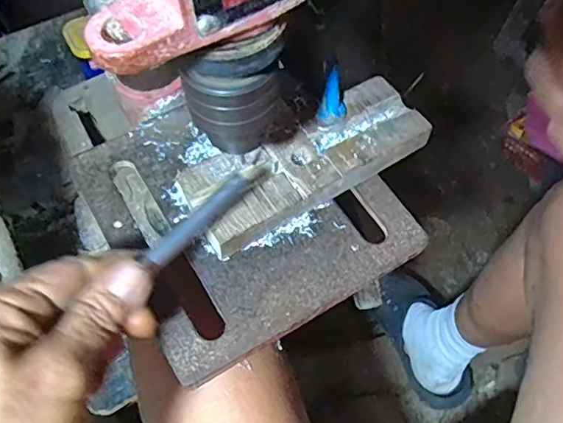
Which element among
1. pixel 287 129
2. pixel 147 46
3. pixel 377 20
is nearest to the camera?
pixel 147 46

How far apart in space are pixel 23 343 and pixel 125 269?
5.1 cm

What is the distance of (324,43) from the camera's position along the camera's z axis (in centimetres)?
133.8

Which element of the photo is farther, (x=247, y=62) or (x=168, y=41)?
(x=247, y=62)

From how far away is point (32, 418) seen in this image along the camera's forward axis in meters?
0.19

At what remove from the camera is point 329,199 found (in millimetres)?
319

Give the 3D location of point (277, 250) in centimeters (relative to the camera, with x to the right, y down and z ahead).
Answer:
(-0.2, 2.2, 30.7)

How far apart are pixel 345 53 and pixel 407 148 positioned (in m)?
1.06

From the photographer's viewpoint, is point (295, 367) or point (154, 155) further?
point (295, 367)

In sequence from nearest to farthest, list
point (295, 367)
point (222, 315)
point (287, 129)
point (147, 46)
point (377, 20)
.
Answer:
point (147, 46), point (222, 315), point (287, 129), point (295, 367), point (377, 20)

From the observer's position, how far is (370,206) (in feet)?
1.07

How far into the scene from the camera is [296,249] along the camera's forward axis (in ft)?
1.01

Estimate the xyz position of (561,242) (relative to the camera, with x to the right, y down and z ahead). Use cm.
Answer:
(24.8, 2.7, 47.1)

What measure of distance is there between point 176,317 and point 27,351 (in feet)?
0.30

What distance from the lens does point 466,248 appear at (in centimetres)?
111.6

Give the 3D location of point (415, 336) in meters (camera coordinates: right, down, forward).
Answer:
(0.204, 0.190, 0.818)

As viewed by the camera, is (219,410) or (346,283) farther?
(219,410)

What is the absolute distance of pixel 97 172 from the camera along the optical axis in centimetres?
32.8

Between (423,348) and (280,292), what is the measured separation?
0.58m

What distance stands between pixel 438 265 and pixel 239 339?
87.9 centimetres

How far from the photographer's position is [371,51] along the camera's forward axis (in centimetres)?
127.9

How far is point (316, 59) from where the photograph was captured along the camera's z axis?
1.37 m

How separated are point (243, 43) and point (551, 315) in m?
0.41
